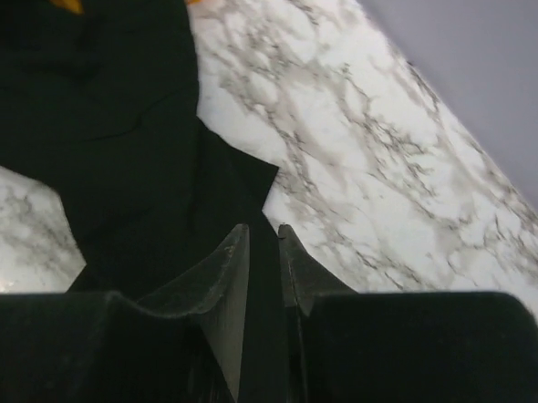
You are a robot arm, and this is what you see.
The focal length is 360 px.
Input: Give me the fingertip distance to the black cloth at 91,92.
Output: 25.0 centimeters
